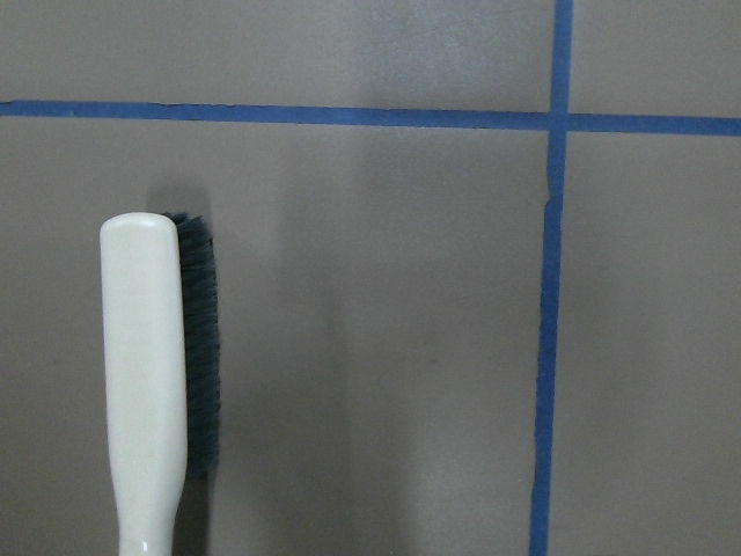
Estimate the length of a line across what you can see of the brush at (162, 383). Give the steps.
Physical span ≈ 6.5 cm
Opposite edges: (105, 386), (218, 381)
Apparent span = √((218 - 105)² + (386 - 381)²) = 113 px
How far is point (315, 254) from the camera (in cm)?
31.2
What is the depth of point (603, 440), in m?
0.295
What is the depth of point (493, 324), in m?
0.302
